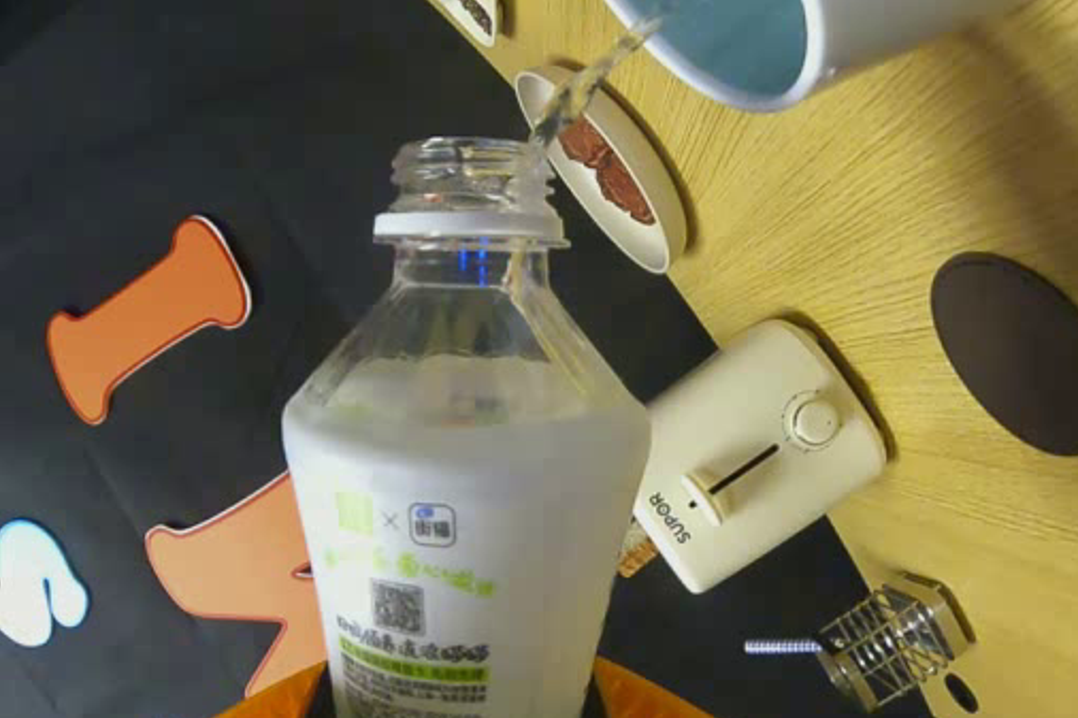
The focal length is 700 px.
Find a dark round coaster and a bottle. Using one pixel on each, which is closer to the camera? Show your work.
Dark round coaster: at (1021, 352), depth ≈ 20.5 cm
Bottle: at (463, 527), depth ≈ 9.2 cm
Comparison: 9.2 < 20.5
Closer to the camera: bottle
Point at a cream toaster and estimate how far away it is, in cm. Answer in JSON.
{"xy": [761, 452], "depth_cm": 36.5}
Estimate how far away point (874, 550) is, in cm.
53.3
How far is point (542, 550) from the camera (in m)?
0.095
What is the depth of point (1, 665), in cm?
87.3
